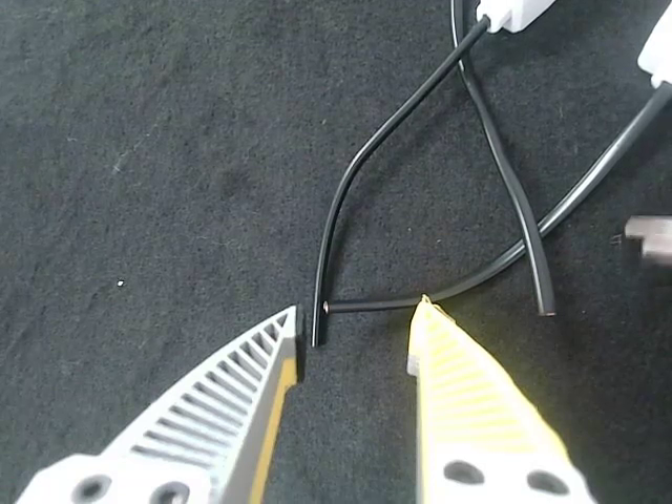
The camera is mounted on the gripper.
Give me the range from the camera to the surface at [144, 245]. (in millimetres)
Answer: 194 millimetres.
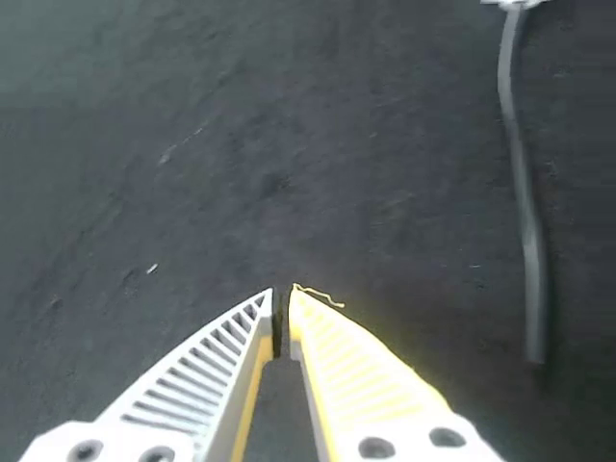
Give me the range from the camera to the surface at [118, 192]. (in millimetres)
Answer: 199 millimetres.
